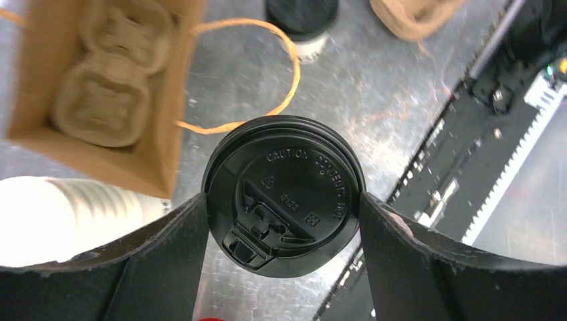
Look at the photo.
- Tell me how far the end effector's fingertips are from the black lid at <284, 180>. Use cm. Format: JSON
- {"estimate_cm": 1.2}
